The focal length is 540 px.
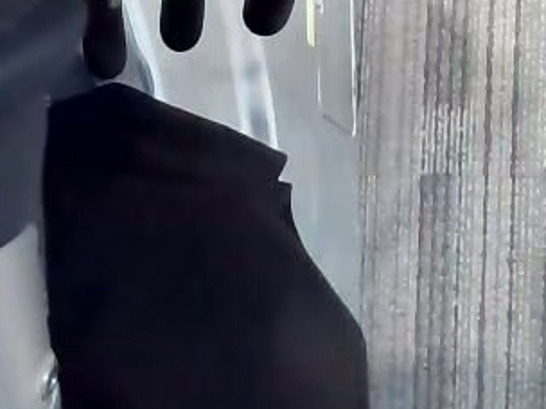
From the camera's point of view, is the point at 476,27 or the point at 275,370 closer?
the point at 275,370

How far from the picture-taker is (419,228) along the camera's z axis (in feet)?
1.432

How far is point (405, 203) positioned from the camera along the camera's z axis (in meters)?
0.441

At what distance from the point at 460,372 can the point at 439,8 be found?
26.6 centimetres

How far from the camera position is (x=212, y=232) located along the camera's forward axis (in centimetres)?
18.2

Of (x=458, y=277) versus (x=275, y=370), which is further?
(x=458, y=277)

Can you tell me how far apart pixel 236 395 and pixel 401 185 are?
0.301 metres

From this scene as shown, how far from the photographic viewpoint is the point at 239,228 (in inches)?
7.26

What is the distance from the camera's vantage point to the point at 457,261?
1.400ft

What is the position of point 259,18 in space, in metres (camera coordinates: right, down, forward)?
(-0.003, -0.051, 0.147)

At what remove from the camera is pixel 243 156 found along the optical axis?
0.592 feet

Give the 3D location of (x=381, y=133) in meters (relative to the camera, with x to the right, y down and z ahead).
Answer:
(0.084, -0.057, 0.449)

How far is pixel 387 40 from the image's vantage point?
1.480 feet

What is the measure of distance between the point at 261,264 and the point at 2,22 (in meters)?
0.141

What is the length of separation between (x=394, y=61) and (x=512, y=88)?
0.084 meters

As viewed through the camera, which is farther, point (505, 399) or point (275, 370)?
point (505, 399)

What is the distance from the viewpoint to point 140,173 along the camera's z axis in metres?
0.177

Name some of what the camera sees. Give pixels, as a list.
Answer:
- garment (180, 316)
